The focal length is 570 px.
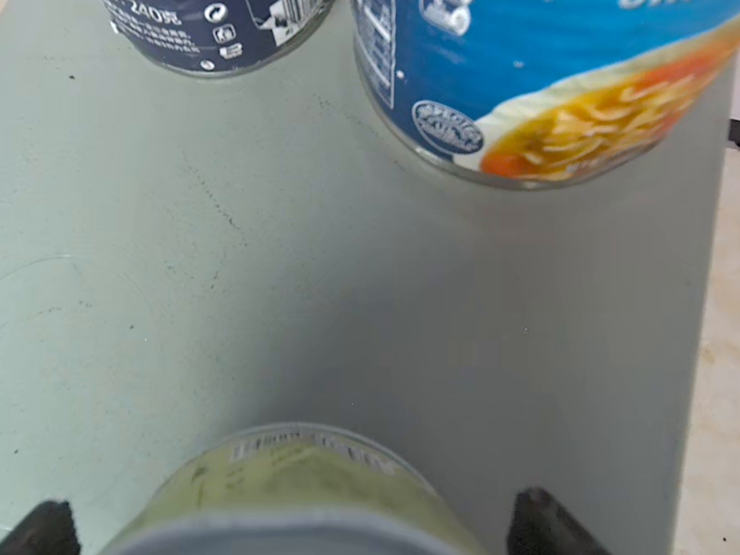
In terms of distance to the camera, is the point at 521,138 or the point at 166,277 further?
the point at 166,277

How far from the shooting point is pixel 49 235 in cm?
14.2

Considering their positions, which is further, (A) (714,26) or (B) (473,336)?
(B) (473,336)

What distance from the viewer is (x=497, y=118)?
0.368 ft

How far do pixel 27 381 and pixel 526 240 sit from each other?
12.5cm

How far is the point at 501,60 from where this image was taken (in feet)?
0.316

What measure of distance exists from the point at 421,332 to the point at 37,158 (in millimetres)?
115

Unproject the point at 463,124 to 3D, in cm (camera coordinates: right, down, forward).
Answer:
(1.9, -3.0, 11.9)

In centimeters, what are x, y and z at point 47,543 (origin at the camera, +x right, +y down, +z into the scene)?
(-4.8, 3.7, 8.4)

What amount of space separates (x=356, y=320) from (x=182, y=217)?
0.170 ft

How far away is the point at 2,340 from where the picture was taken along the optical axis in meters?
0.136

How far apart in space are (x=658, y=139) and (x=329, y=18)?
8.9cm

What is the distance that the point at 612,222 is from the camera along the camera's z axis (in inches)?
5.55

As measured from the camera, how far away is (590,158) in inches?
5.01

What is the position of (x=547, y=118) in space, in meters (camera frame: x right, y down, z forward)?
(0.033, -0.029, 0.109)

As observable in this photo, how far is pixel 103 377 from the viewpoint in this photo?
0.438ft

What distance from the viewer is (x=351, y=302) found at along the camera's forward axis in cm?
13.7

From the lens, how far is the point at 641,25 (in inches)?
3.35

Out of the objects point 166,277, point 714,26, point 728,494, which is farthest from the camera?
point 728,494

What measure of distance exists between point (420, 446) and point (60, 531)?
0.071 m

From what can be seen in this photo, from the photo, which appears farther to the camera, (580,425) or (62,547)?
(580,425)

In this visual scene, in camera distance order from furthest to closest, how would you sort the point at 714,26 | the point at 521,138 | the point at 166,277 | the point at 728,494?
the point at 728,494 > the point at 166,277 > the point at 521,138 > the point at 714,26

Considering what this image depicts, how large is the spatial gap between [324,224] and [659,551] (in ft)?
0.300
